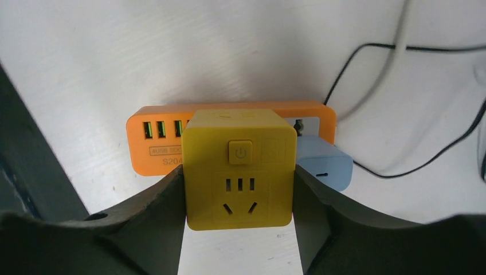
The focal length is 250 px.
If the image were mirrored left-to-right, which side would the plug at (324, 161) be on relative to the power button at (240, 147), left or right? Left
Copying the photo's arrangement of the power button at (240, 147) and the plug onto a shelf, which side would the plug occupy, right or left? Right
